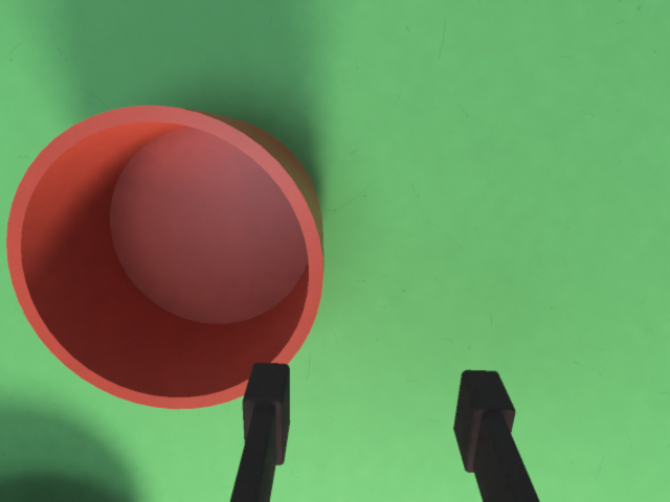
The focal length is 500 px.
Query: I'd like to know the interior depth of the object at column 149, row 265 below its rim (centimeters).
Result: 6.0
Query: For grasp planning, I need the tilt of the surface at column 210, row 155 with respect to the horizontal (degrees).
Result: 0
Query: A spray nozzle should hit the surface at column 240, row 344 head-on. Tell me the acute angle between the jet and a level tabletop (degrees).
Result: 3
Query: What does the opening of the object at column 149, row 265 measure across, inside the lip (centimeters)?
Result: 9.7
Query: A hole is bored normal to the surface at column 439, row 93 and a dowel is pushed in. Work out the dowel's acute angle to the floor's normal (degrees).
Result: 0
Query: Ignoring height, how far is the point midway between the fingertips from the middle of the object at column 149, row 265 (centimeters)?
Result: 7.1
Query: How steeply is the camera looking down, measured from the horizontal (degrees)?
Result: 75
